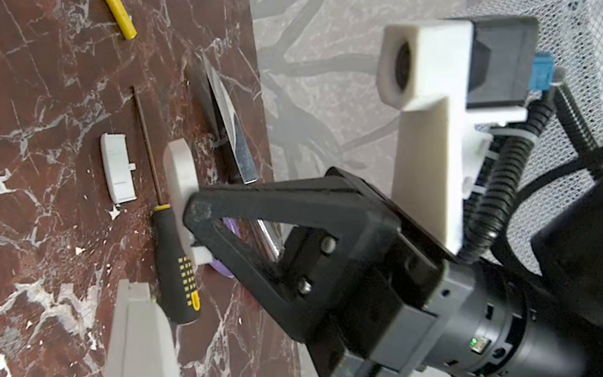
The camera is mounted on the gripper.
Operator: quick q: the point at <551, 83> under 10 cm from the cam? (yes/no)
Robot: No
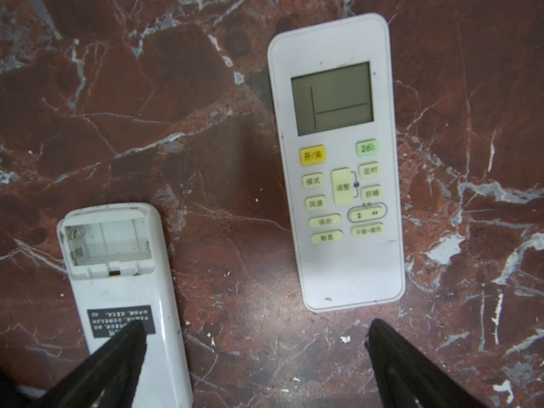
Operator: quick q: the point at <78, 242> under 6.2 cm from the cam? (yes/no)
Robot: No
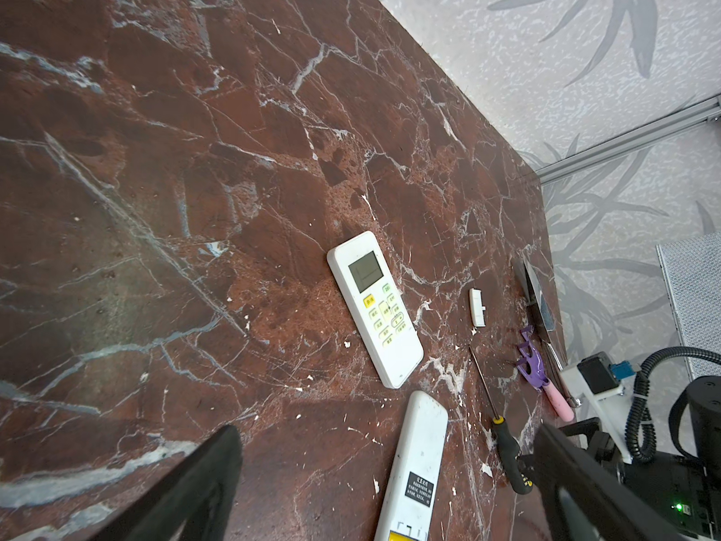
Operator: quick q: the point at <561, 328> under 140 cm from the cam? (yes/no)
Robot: Yes
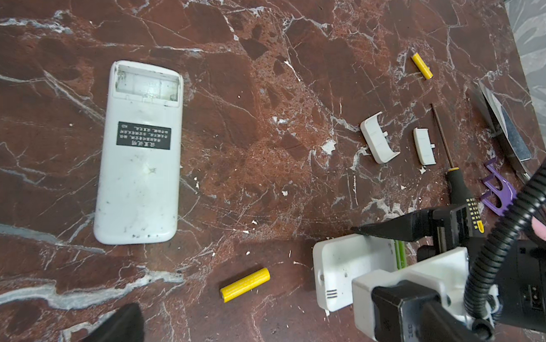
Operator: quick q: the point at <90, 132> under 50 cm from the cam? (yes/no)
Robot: Yes
